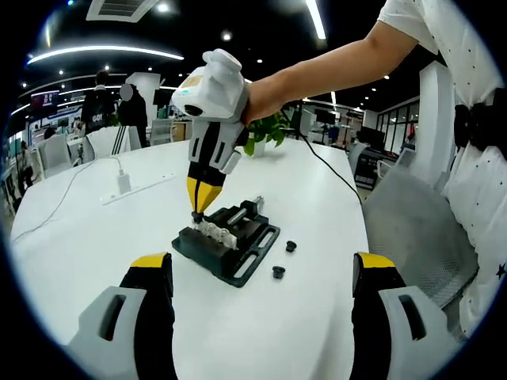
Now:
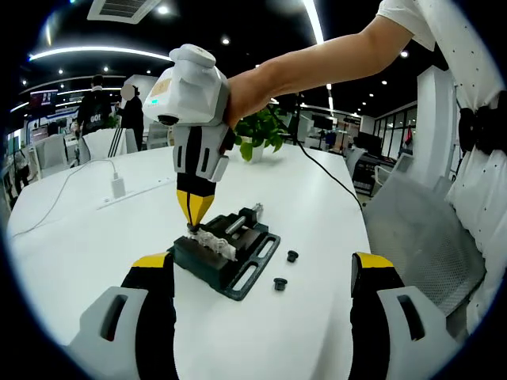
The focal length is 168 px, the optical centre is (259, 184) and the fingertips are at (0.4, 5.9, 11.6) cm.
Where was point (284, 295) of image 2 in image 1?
[282, 283]
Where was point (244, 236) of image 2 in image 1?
[245, 227]
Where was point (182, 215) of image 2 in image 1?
[188, 204]
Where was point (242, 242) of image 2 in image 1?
[243, 233]
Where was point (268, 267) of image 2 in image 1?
[268, 256]
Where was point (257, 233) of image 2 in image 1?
[258, 224]
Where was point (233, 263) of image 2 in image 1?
[234, 251]
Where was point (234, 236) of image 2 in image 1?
[235, 227]
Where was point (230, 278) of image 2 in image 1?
[231, 266]
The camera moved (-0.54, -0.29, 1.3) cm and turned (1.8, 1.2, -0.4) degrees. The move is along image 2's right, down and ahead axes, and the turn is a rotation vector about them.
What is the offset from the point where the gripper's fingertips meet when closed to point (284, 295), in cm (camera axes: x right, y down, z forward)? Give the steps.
In image 1: (282, 283)
Lens distortion: too large to triangulate
Estimated depth ≈ 18.2 cm
Right of the camera ≈ 3.2 cm
Down from the camera ≈ 14.4 cm
From the fingertips = (right, down, depth) - fingertips = (3.2, 14.4, 18.2) - (0.4, 5.9, 11.6) = (2.8, 8.5, 6.6) cm
Would the fingertips close on that exact spot? no
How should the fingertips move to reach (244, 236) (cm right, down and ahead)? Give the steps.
In image 1: (245, 227)
Lens distortion: small
Corrected for the turn = (245, 227) rotated by (-1.8, -1.2, 0.4) degrees = (241, 233)
Shift in x = 241 - 244 = -3 px, too small to triangulate
Estimated depth ≈ 25.7 cm
Right of the camera ≈ -2.3 cm
Down from the camera ≈ 8.2 cm
From the fingertips = (right, down, depth) - fingertips = (-2.3, 8.2, 25.7) - (0.4, 5.9, 11.6) = (-2.7, 2.3, 14.1) cm
Would the fingertips close on that exact spot? no
